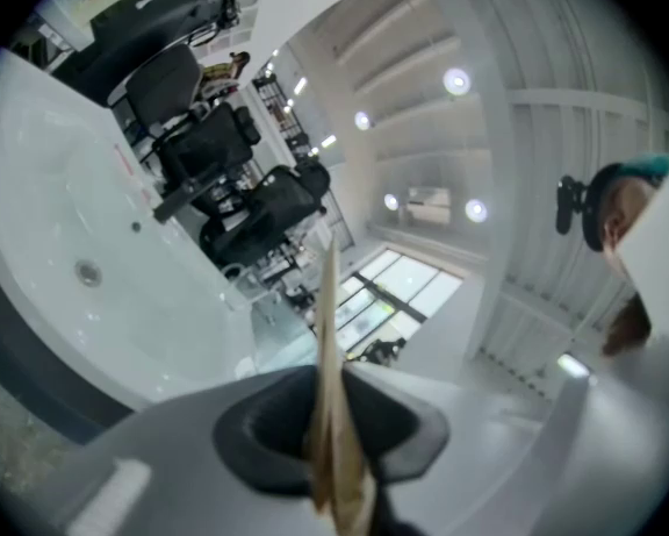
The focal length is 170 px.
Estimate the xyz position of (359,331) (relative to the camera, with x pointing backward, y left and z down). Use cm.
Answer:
(-456.9, -69.1, 174.4)

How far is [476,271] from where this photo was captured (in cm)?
388.9

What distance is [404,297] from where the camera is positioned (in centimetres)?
478.1

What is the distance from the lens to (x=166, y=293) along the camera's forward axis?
209 mm

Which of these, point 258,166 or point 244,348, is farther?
point 258,166

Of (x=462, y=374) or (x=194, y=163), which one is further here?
(x=462, y=374)

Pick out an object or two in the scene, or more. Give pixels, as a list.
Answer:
- packs (330, 363)

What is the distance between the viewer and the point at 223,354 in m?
0.25

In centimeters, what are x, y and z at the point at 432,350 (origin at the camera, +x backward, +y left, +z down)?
(-310.2, -202.0, 166.3)

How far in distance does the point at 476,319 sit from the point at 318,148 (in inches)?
246.57

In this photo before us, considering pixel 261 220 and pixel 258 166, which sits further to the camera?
pixel 258 166

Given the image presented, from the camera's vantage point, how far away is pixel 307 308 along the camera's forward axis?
515.1 centimetres

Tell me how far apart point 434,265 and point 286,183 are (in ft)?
17.39

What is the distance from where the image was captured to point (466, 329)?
10.041 ft

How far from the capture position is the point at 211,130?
2.966 feet

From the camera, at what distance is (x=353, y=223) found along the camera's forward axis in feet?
22.35

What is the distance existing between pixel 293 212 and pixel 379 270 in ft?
17.50

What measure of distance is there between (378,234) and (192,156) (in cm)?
657.3
